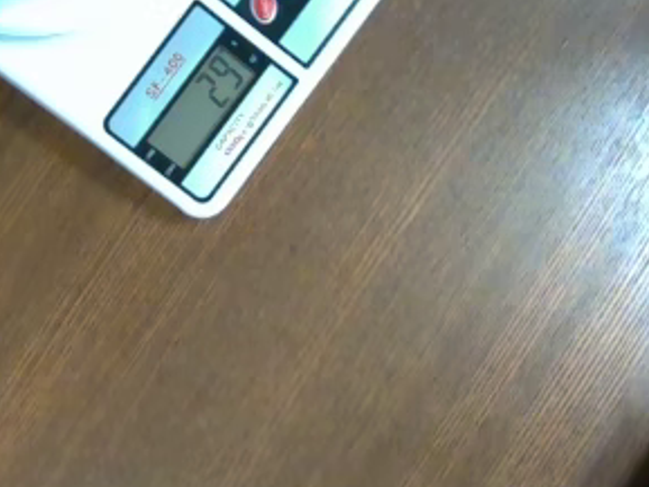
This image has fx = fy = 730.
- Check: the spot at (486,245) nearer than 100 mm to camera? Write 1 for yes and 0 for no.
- 0
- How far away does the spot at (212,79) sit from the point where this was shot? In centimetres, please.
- 31 cm
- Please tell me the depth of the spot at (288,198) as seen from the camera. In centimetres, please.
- 33 cm
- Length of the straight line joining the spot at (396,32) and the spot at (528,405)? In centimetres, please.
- 18 cm
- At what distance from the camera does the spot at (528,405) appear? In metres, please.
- 0.35 m
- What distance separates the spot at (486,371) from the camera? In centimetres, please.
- 34 cm
